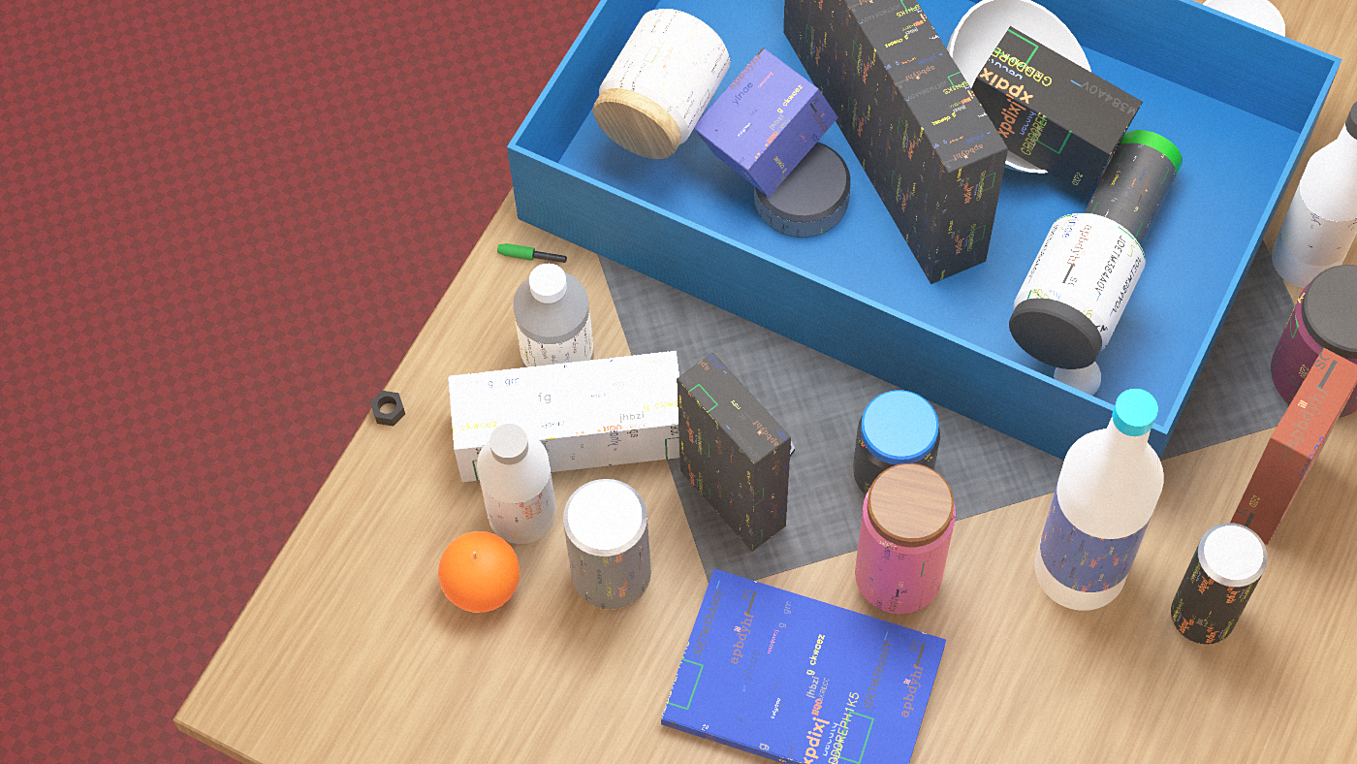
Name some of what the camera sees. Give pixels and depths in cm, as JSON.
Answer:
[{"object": "bottle", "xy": [1101, 508], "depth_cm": 178.1}, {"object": "jar", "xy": [661, 83], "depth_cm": 201.1}]

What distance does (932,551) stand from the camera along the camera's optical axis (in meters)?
1.84

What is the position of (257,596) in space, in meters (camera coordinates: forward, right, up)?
(1.970, -0.349, -0.178)

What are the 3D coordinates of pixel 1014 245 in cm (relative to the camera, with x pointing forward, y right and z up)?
(210.4, 29.7, 12.0)

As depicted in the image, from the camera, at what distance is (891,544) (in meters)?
1.83

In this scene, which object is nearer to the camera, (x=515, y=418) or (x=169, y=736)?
(x=515, y=418)

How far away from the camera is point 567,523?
186.3 cm

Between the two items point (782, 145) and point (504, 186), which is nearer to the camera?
point (782, 145)

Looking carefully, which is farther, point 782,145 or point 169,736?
point 169,736

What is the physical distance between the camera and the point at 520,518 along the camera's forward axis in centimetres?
193.9

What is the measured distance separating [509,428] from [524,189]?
28.1 centimetres

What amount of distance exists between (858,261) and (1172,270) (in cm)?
27.5

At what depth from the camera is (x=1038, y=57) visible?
2.06 m

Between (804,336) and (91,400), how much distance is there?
1141 mm

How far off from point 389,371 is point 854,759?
113.7 centimetres

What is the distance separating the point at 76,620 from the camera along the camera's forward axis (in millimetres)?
2725

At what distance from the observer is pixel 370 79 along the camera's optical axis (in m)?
3.05

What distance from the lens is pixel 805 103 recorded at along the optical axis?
203.5 cm
